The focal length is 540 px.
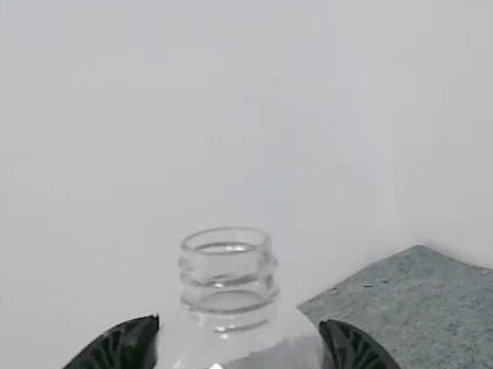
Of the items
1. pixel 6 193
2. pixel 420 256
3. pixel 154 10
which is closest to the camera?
pixel 6 193

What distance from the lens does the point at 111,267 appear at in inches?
18.96

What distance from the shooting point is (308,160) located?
1.921ft

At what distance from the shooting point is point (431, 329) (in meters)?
0.462

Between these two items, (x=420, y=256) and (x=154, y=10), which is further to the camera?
(x=420, y=256)

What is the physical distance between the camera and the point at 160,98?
1.668 ft

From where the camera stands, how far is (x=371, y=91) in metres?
0.619

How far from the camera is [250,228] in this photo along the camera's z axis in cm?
55.0

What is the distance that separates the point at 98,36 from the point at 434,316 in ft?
1.284

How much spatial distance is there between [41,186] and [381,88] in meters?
0.377

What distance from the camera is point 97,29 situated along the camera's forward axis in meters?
0.484

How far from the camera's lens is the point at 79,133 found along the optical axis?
474 mm

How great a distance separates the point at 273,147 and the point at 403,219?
195 millimetres

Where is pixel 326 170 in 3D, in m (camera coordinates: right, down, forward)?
(0.089, -0.015, 0.597)

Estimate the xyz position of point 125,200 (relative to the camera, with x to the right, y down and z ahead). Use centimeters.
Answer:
(-11.0, 1.5, 49.0)

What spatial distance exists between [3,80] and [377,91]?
38.7 cm

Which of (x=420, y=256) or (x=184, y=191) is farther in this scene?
(x=420, y=256)

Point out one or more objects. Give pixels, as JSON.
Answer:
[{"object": "uncapped clear bottle", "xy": [227, 281]}]
